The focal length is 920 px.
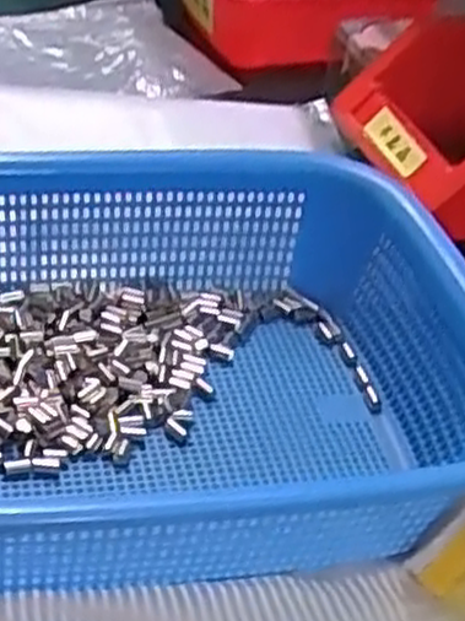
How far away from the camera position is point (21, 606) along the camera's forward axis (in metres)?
0.303

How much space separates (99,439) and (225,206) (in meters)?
0.133

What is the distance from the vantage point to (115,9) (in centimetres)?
70.8

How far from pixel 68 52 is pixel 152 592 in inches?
18.24

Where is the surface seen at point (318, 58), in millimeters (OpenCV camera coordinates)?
(56, -171, 703)

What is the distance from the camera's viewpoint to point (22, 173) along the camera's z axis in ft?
1.400

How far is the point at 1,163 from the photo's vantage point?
0.421m

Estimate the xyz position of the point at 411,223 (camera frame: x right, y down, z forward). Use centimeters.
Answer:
(7.6, -3.5, 43.0)

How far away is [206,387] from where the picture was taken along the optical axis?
0.416m

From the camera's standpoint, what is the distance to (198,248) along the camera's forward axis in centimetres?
46.1

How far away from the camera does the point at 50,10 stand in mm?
714

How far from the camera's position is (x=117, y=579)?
0.318 metres

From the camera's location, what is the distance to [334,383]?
439 millimetres

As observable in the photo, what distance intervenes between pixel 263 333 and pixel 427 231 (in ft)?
0.286

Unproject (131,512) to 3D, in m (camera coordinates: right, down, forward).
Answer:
(-0.030, 0.061, 0.274)
